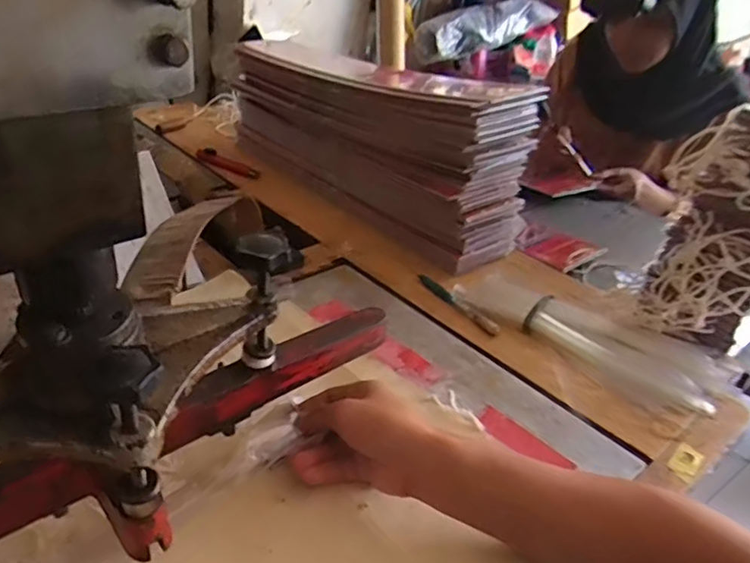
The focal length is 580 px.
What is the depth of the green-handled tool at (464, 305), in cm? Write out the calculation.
Opposite edges: (418, 274), (498, 333)
Actual size parallel to the image plane: about 11.6 cm
Size in the image = sqrt((498 - 418)^2 + (333 - 274)^2) = 99 px
Depth = focal length * actual size / size in the image = 580 * 11.6 / 99 = 68.0 cm
